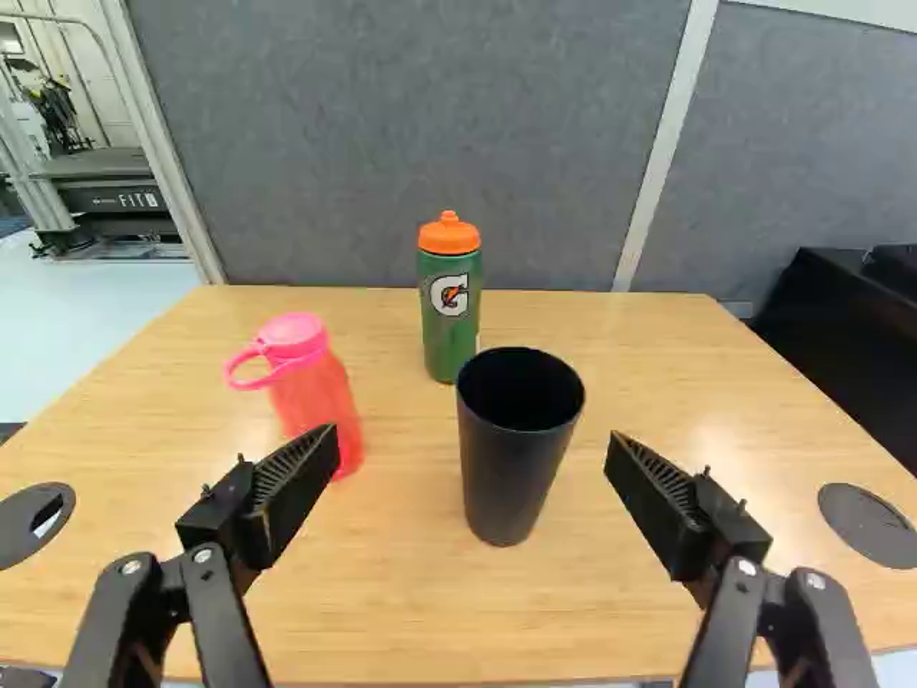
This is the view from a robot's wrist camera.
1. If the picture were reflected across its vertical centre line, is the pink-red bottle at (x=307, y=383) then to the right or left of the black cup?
Right
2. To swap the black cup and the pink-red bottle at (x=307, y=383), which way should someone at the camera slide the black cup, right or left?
Left
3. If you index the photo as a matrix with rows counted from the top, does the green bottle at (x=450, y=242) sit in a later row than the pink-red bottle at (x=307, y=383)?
No
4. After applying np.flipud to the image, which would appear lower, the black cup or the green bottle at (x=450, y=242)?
The green bottle
